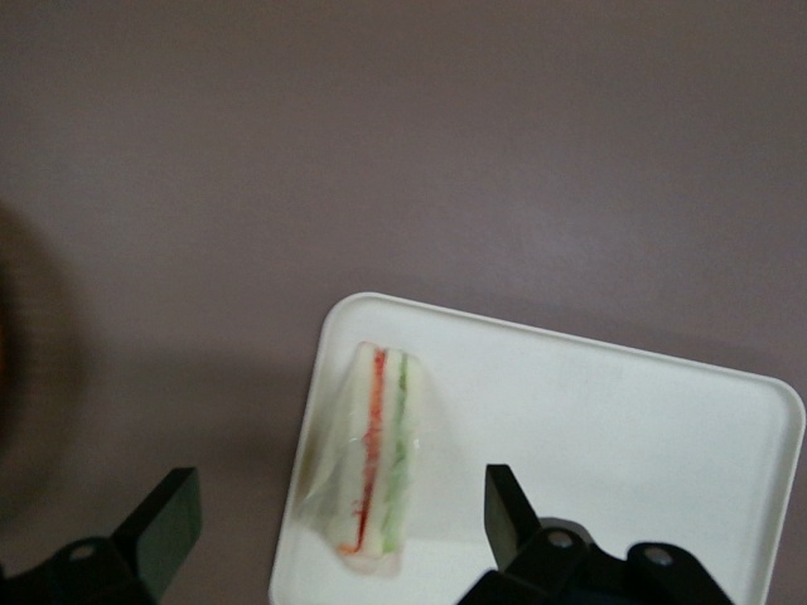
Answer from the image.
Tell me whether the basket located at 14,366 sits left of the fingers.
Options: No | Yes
Yes
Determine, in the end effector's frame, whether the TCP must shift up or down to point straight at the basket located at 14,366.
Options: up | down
down
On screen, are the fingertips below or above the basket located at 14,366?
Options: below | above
below
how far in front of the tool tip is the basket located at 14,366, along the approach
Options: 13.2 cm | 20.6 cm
20.6 cm
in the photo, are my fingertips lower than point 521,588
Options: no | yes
no
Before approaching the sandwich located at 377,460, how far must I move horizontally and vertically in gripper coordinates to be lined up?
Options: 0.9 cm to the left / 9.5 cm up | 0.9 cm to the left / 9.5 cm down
0.9 cm to the left / 9.5 cm down
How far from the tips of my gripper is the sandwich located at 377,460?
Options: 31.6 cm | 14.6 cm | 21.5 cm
21.5 cm
